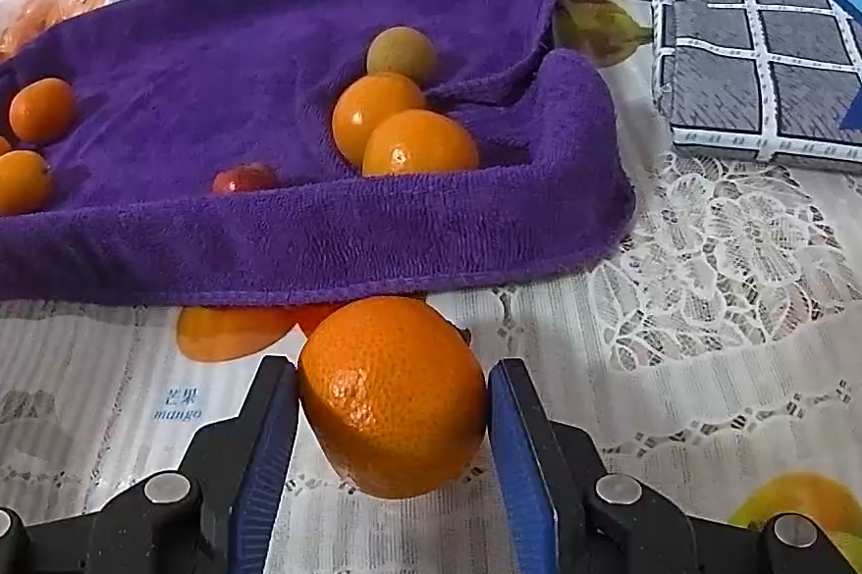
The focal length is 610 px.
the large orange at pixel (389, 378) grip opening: 1.3 in
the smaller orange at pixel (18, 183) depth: 9.6 in
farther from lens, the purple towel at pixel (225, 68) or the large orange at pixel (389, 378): the purple towel
